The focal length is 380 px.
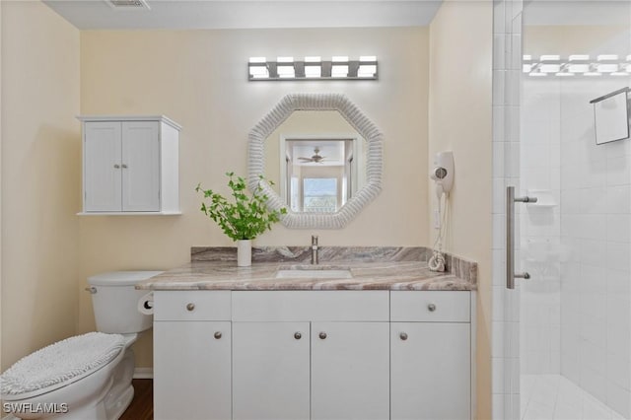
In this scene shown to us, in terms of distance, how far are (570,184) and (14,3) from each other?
2.82m

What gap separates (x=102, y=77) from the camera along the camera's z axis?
255 centimetres

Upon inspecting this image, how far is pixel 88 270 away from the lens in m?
2.56

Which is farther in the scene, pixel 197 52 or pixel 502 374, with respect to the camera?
pixel 197 52

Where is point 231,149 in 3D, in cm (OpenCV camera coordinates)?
(-57, -41, 255)

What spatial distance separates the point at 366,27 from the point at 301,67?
1.68 feet

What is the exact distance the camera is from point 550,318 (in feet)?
4.68

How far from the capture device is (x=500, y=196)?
5.36ft

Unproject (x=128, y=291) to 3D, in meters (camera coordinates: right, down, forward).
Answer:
(-1.12, 0.49, 2.28)

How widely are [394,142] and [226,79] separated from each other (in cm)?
120

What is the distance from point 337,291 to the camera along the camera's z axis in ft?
6.13

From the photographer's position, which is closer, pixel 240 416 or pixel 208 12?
pixel 240 416

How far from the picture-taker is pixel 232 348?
1.87 meters

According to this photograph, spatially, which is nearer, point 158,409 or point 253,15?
point 158,409

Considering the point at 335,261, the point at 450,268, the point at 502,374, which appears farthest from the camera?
the point at 335,261

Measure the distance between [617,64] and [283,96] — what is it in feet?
5.87

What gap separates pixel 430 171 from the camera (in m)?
2.49

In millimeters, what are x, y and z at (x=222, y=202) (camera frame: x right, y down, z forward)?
(-601, -48, 2451)

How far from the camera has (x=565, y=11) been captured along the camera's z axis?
135 cm

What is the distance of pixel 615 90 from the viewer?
1.18 m

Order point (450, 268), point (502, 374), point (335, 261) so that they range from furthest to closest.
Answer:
1. point (335, 261)
2. point (450, 268)
3. point (502, 374)

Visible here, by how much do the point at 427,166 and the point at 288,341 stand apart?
56.9 inches

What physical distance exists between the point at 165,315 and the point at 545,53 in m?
2.01
